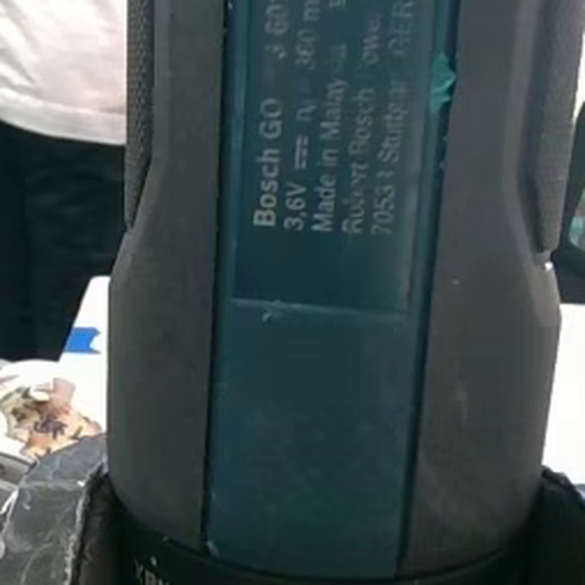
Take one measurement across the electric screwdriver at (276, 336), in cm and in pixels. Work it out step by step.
True size ≈ 3.5 cm
Opposite edges: (112, 329), (556, 350)
Size in the image = √((556 - 112)² + (350 - 329)²) = 444 px
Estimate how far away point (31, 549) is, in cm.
7.0
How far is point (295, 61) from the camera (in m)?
0.06
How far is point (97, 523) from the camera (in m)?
0.07
